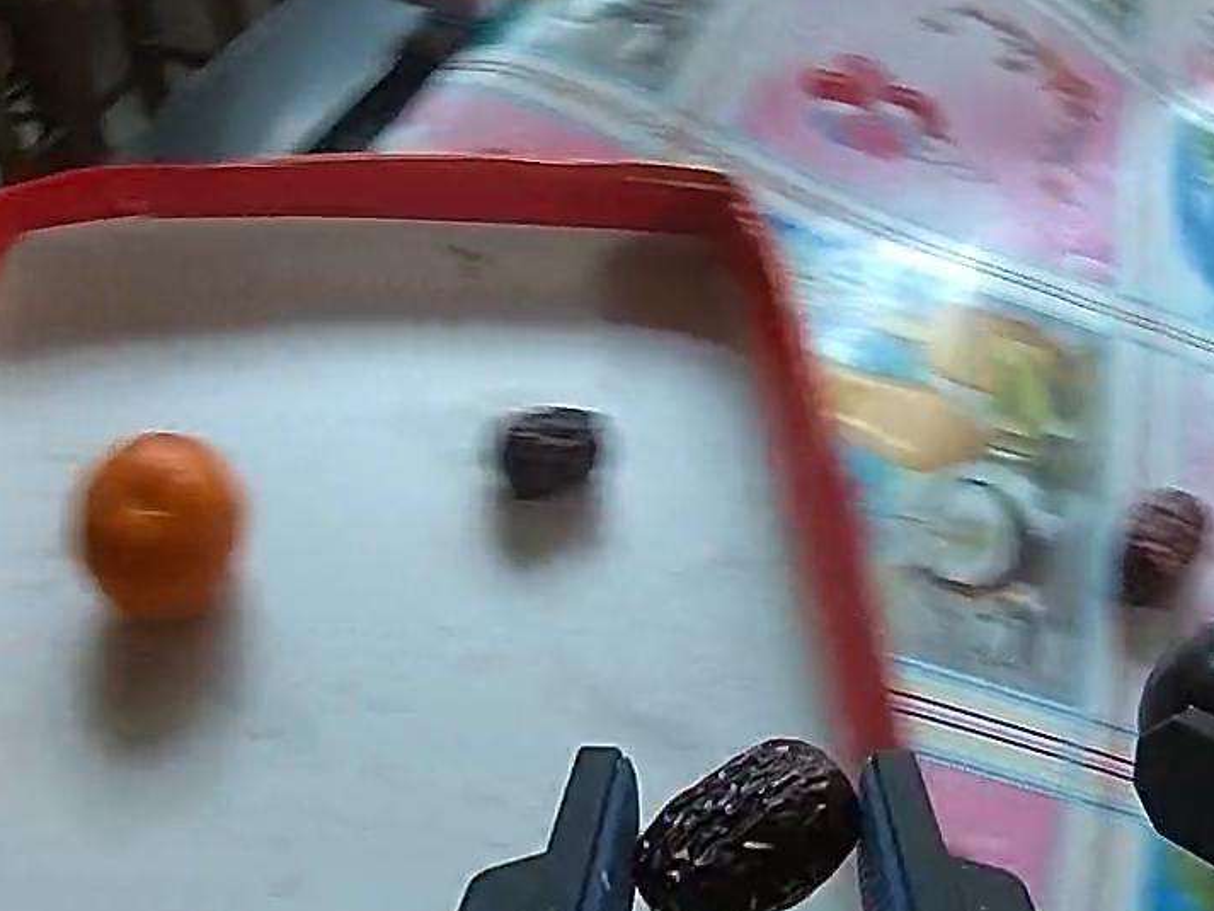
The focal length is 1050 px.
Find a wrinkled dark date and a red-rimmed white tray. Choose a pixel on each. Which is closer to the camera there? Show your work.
Wrinkled dark date: at (746, 843), depth ≈ 11.2 cm
Red-rimmed white tray: at (351, 196), depth ≈ 24.1 cm
Depths: 11.2 < 24.1
Answer: wrinkled dark date
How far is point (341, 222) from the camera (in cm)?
24.4
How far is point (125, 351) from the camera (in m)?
0.221
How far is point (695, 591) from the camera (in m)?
0.216
